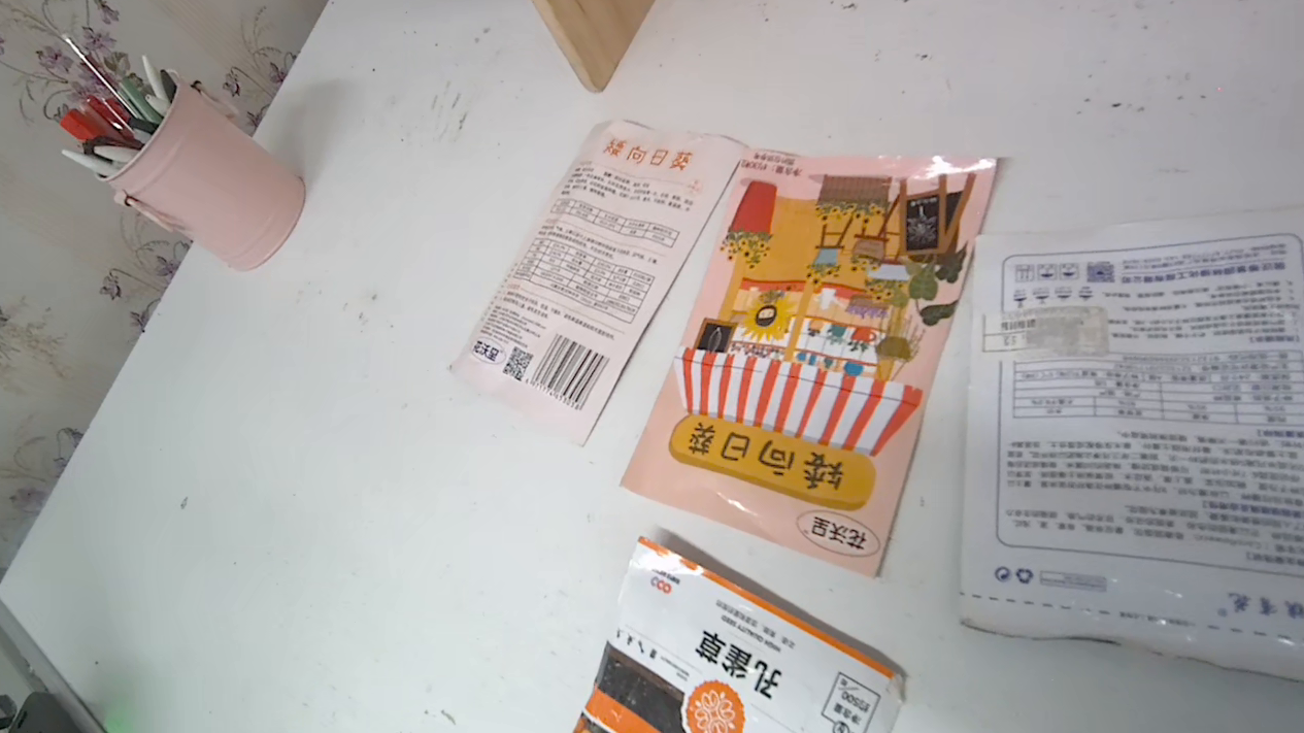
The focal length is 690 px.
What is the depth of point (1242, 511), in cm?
21.1
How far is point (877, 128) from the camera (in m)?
0.33
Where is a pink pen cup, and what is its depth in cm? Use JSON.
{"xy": [207, 184], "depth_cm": 51.4}
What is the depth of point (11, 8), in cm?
57.4
